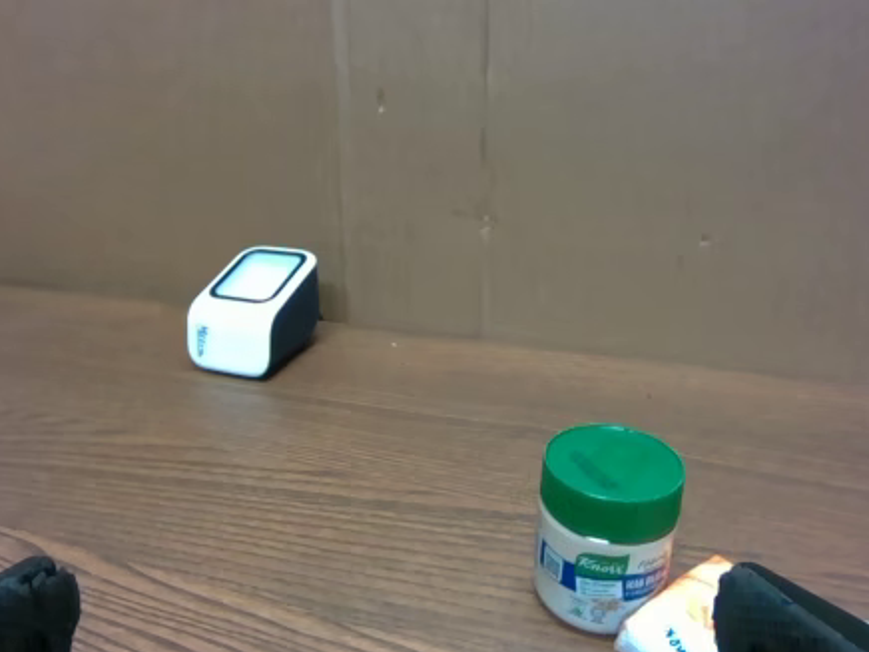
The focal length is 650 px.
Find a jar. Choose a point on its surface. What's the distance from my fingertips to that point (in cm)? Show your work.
Where the fingertips would meet: pixel (407, 593), depth ~ 9.5 cm
Jar: pixel (610, 487), depth ~ 29.1 cm
Forward = object depth - fingertip depth = 29.1 - 9.5 = 19.6 cm
Right of the fingertips ~ 9.1 cm
Down from the fingertips ~ 2.4 cm
Total distance = sqrt(forward**2 + right**2 + down**2) = sqrt(19.6**2 + 9.1**2 + 2.4**2) = 21.7 cm
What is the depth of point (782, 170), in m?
0.51
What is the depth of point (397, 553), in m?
0.37
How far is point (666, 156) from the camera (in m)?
0.53
